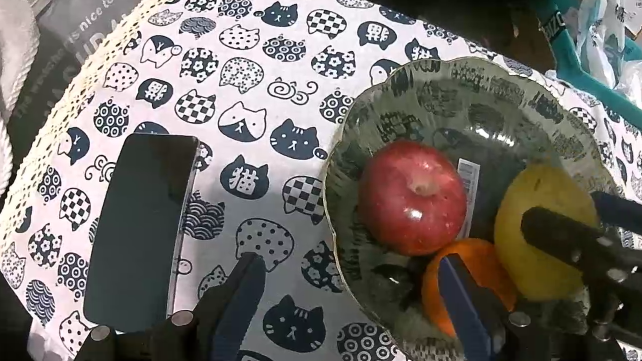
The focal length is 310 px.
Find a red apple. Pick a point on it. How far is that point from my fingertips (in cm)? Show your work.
Where the fingertips would meet: pixel (348, 256), depth ≈ 13.1 cm
Red apple: pixel (411, 194), depth ≈ 17.3 cm
Ahead = object depth - fingertip depth = 17.3 - 13.1 = 4.2 cm
Right of the fingertips ≈ 3.6 cm
Down from the fingertips ≈ -2.5 cm
Straight-line distance = √(ahead² + right² + down²) = √(4.2² + 3.6² + (-2.5)²) = 6.1 cm
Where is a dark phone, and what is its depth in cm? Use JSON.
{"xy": [139, 235], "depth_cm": 18.1}
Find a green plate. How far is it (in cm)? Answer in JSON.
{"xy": [486, 115], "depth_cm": 27.4}
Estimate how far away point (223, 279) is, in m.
0.190
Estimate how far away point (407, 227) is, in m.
0.172
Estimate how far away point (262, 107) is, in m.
0.254
